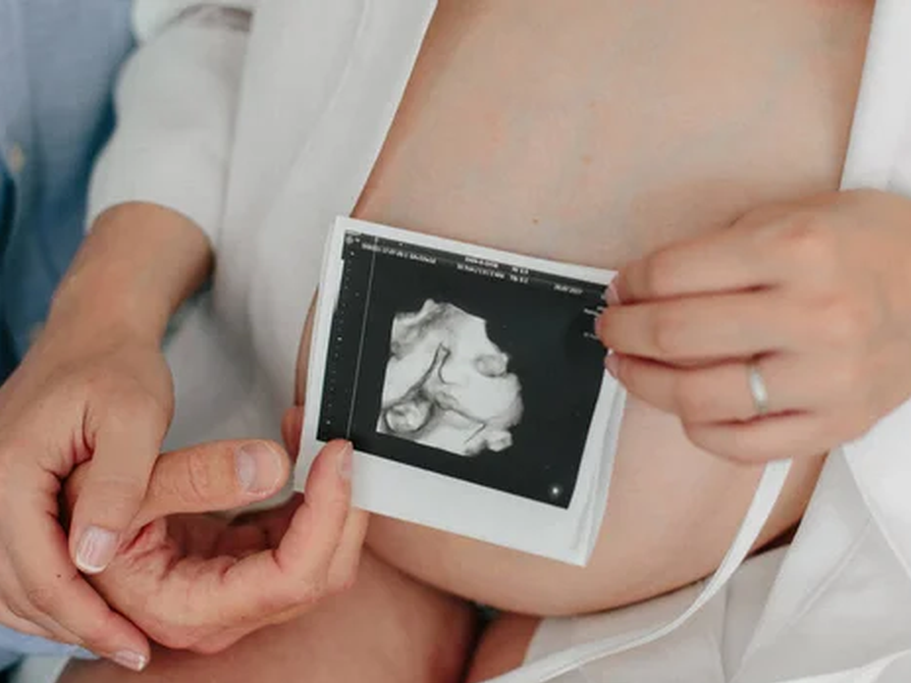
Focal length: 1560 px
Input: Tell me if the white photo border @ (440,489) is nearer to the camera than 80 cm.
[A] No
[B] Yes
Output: [B]
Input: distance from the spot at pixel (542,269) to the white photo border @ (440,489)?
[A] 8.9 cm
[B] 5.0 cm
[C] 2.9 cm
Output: [A]
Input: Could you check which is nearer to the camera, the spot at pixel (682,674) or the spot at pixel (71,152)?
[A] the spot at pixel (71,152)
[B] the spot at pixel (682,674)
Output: [B]
